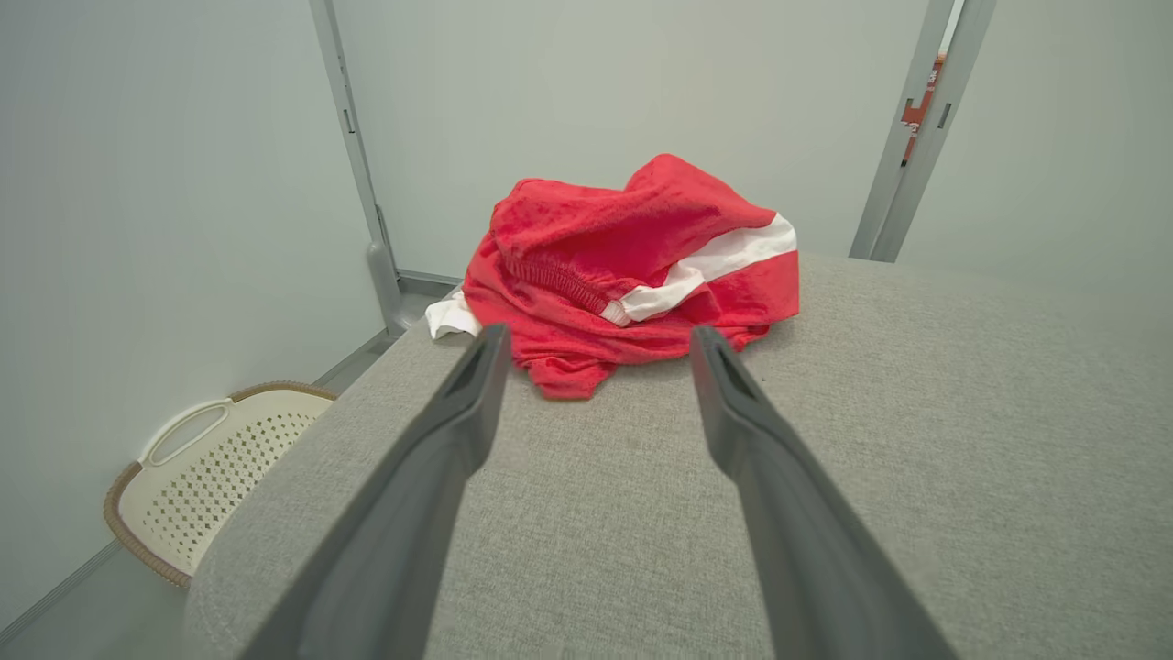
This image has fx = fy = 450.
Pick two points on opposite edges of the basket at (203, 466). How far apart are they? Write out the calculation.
Real span ≈ 24.2 cm
Endpoints: (133, 555), (270, 382)
Apparent span = √((270 − 133)² + (555 − 382)²) = 221 px
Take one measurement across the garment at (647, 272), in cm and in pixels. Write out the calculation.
Real span ≈ 29.9 cm
Endpoints: (425, 313), (797, 245)
Apparent span = √((797 − 425)² + (313 − 245)²) = 378 px
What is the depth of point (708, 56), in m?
0.672
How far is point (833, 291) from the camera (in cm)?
40.3
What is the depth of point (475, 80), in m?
0.784
